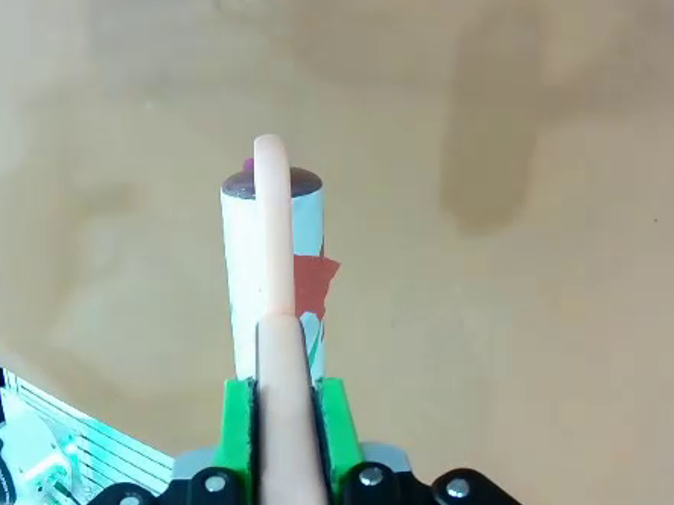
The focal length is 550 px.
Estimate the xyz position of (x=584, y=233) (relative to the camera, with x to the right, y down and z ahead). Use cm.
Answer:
(16.1, -1.4, 33.4)

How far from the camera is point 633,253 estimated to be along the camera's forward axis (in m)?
0.32

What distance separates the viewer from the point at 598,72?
1.022 ft

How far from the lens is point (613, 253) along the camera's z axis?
0.33m

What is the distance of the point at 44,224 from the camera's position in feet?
1.95

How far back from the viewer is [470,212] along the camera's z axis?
368 millimetres

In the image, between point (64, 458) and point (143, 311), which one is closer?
point (143, 311)

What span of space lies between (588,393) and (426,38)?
267 millimetres

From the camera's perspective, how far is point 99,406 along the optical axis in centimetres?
60.7

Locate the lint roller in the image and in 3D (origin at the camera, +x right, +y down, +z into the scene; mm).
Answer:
(268, 257), at (-25, 2, 201)

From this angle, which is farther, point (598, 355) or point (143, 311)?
point (143, 311)

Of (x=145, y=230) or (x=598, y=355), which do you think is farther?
(x=145, y=230)

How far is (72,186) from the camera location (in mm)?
558

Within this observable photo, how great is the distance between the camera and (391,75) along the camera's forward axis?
376 millimetres

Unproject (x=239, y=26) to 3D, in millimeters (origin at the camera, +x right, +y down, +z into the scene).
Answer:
(-77, -187, 425)

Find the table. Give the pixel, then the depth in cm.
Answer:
(537, 219), 34.7 cm

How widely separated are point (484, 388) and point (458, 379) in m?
0.02

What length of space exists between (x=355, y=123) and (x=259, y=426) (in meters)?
0.28

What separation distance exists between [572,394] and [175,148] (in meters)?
0.39
